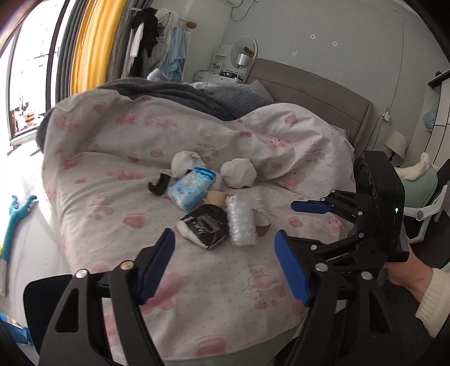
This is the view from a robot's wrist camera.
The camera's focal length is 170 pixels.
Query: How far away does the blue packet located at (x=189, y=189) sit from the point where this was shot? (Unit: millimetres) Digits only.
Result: 254
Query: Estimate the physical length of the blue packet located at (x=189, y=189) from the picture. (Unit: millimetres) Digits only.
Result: 76
